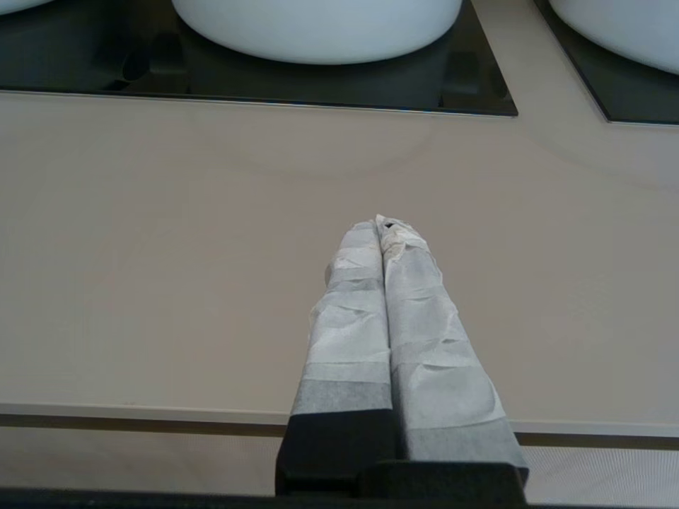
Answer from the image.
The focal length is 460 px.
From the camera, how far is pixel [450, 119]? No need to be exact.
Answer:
Around 39 centimeters.
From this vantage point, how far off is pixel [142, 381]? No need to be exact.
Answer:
Approximately 24 centimeters.
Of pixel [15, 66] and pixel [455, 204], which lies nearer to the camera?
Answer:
pixel [455, 204]
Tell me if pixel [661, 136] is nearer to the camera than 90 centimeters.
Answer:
yep
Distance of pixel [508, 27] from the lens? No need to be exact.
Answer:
Close to 50 centimeters.
